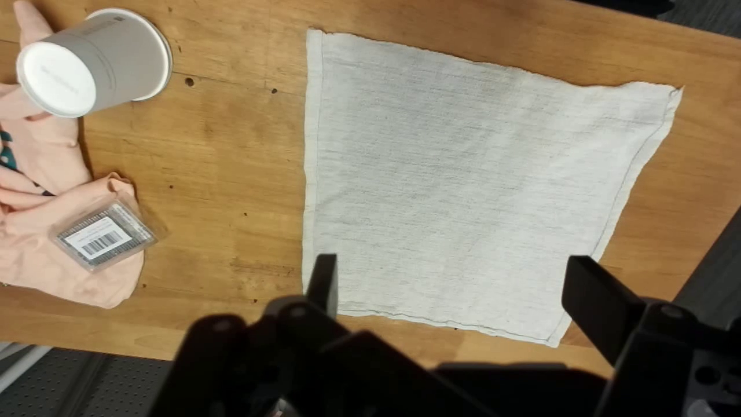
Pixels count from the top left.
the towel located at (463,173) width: 410 mm.
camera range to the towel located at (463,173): 519 mm.
